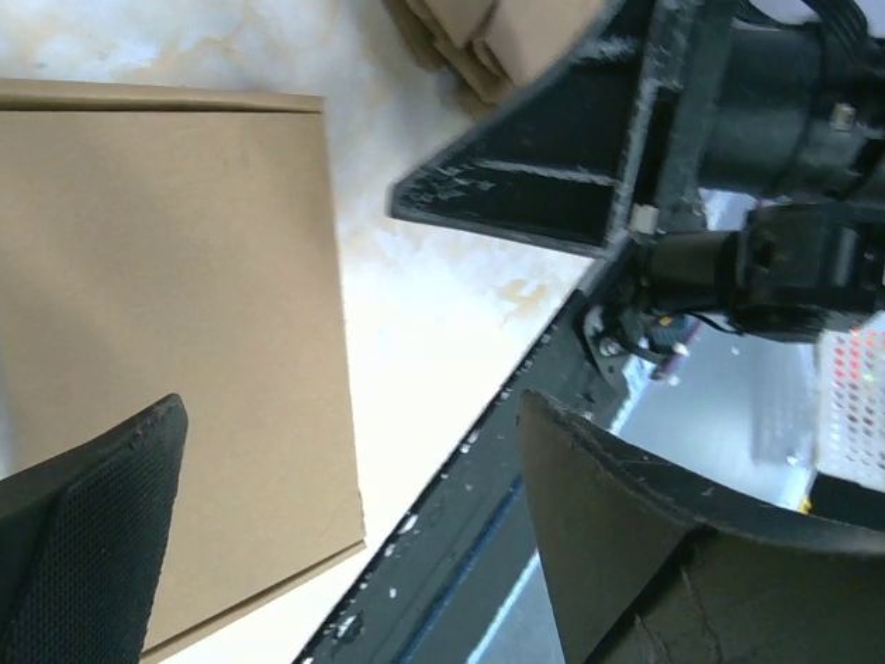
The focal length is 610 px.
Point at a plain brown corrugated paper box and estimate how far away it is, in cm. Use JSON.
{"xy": [148, 189], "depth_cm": 20.8}
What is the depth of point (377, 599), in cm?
33.9
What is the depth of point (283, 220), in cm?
24.1
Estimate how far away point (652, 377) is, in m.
0.511
